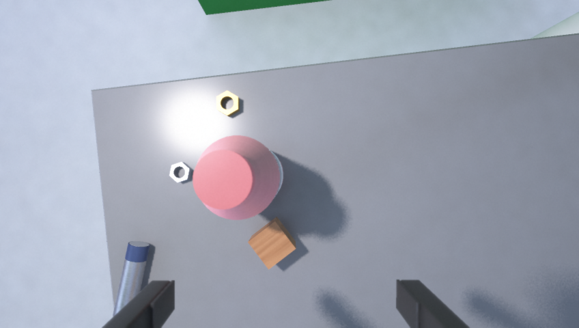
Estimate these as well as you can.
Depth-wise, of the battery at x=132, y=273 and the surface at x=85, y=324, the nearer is the battery at x=132, y=273.
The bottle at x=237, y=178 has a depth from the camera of 17 centimeters.
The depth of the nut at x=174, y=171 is 31 centimeters.
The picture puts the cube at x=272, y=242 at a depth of 28 centimeters.
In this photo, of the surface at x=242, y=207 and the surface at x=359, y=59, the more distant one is the surface at x=359, y=59.
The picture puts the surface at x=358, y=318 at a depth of 31 centimeters.
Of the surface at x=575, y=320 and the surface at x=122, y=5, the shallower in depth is the surface at x=575, y=320.
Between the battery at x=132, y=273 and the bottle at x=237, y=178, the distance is 19 centimeters.
